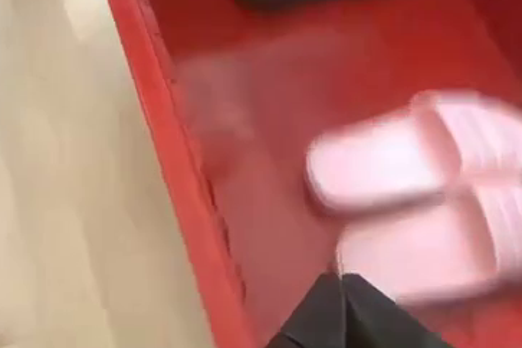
Q1. Estimate the camera's range to the pink slide near (458,138).
(A) 148 cm (B) 45 cm (C) 81 cm
A1. B

Q2. Which way should the end effector shift to line up with the pink slide near (458,138), left or right?
(A) right (B) left
A2. A

